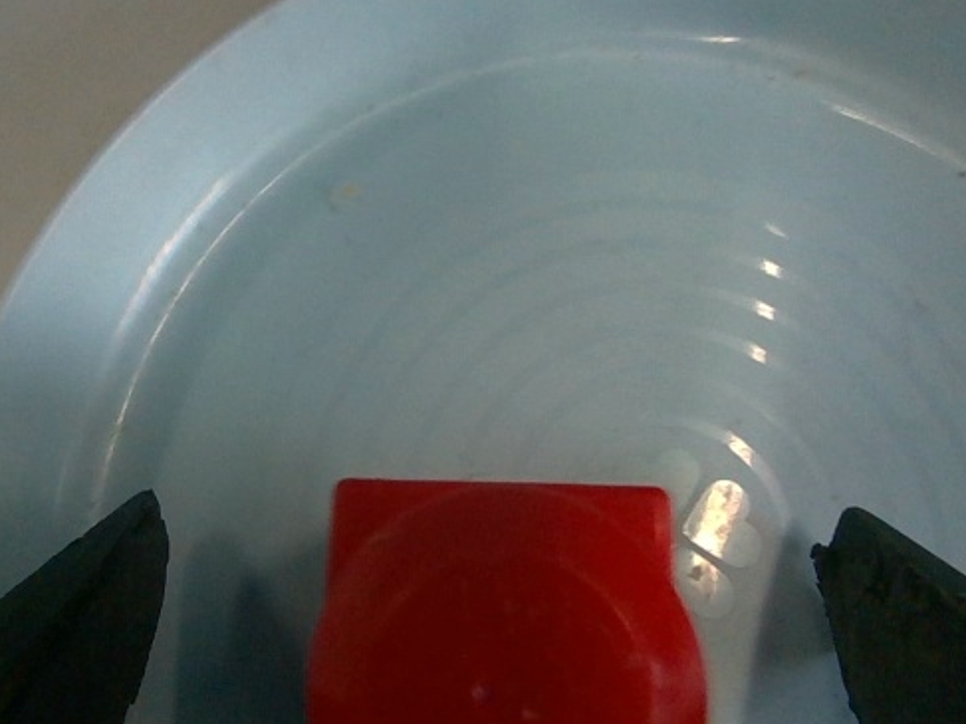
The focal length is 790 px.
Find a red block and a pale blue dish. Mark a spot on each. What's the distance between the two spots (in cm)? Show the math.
Red block: at (506, 641), depth ≈ 6.6 cm
Pale blue dish: at (133, 310), depth ≈ 11.5 cm
Difference across the image ≈ 5.7 cm
Depth difference = 11.5 - 6.6 = 4.9 cm
Distance = √(difference across the image² + depth difference²) = √(5.7² + 4.9²) = 7.5 cm
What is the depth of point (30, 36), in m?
0.144
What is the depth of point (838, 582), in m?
0.092
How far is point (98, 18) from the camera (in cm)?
14.5
